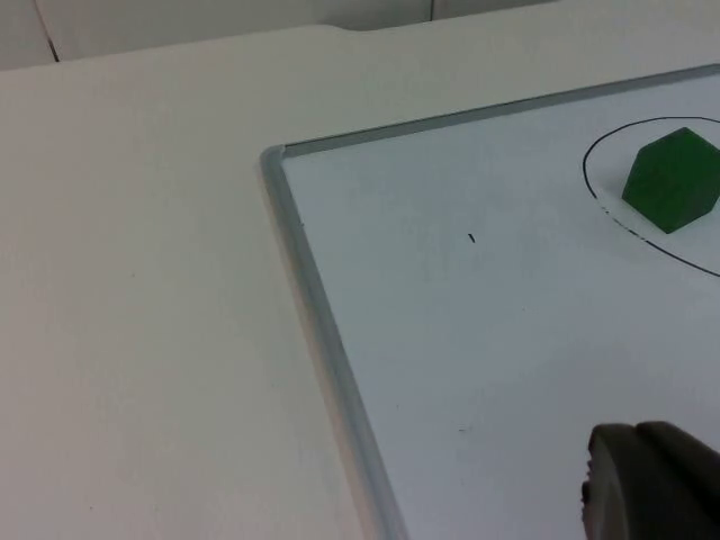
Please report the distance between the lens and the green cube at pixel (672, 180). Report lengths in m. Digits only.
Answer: 0.507
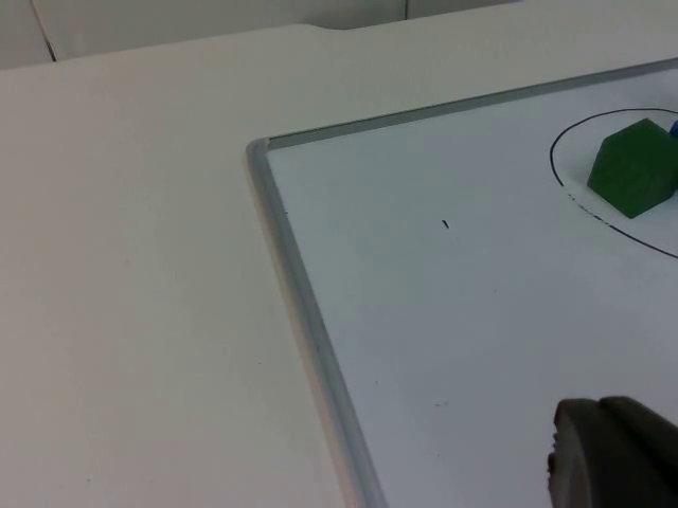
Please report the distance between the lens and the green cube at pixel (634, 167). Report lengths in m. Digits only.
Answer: 0.505
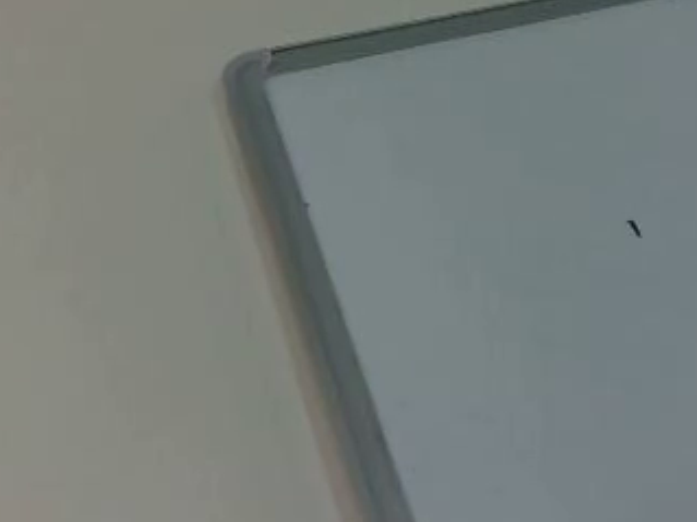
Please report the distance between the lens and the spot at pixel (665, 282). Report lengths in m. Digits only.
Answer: 0.505
